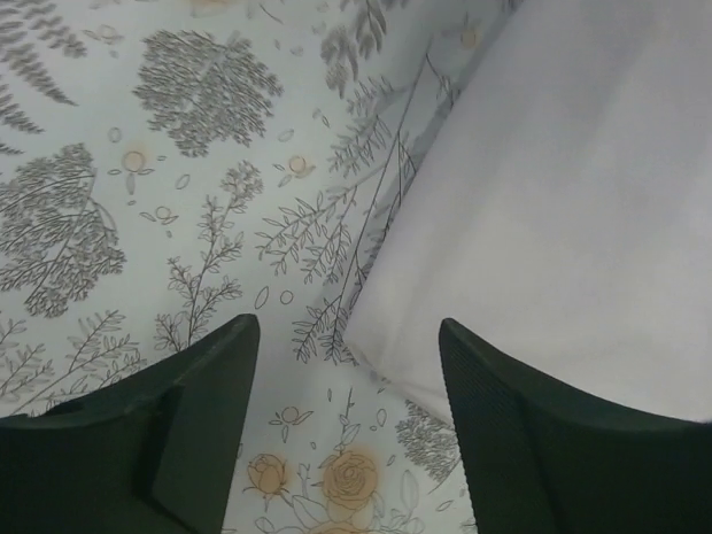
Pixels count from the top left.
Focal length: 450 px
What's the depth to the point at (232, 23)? 8.1 in
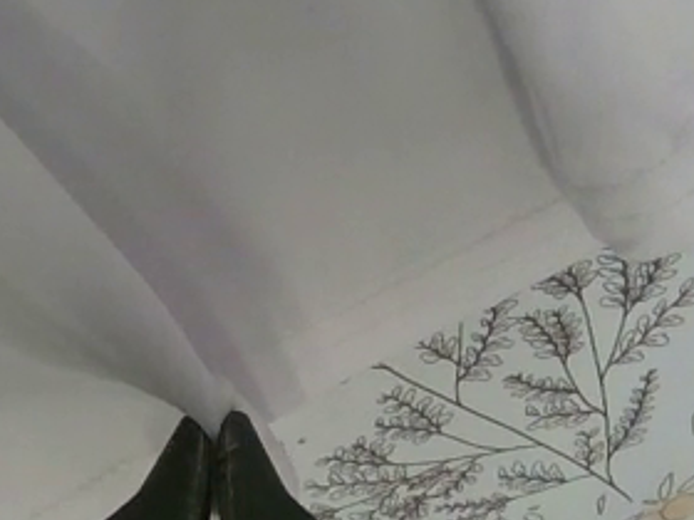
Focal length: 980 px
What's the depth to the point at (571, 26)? 5.6 in
